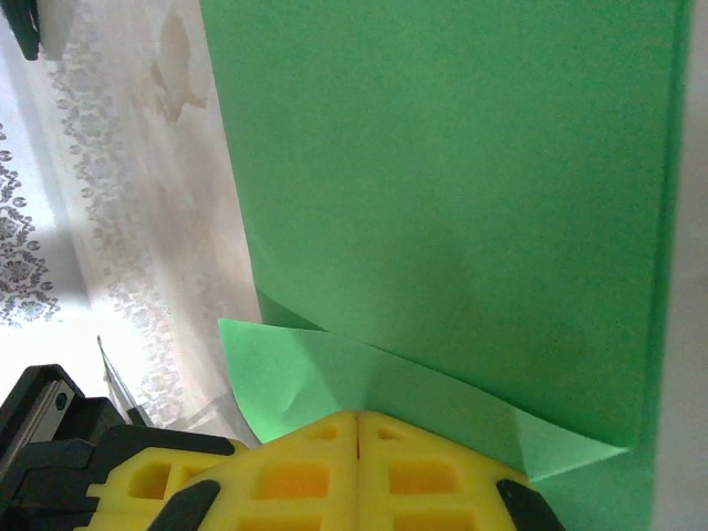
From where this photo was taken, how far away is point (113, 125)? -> Roughly 21.9 centimeters.
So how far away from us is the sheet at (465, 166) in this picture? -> Roughly 5.9 centimeters.
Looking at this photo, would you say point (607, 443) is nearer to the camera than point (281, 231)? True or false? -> True.
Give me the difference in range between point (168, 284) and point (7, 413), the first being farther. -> Roughly 7.6 centimeters.
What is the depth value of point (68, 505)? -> Roughly 11.4 centimeters.
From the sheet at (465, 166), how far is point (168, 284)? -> Roughly 18.8 centimeters.
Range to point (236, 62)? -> Roughly 10.1 centimeters.
